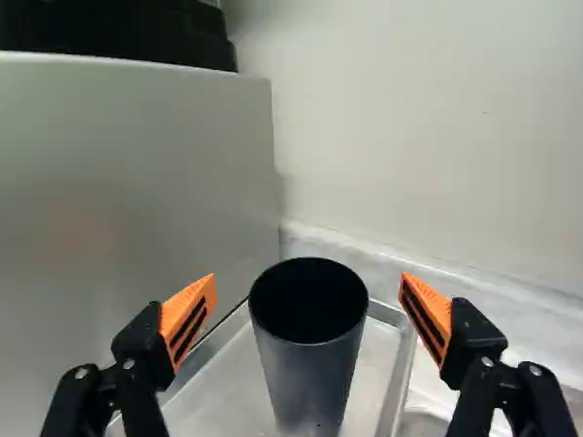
- Of the point at (458, 331) and the dark cylindrical cup at (312, 383), which one is farther from the camera?
- The dark cylindrical cup at (312, 383)
- Of the point at (405, 251) and the shallow rectangular metal tray at (228, 402), which one is farther from the camera?
- The point at (405, 251)
- Of the point at (95, 181) and the point at (259, 119), which one is farther from the camera?
- The point at (259, 119)
- What depth does the camera see the point at (519, 217) at?
- 257 mm
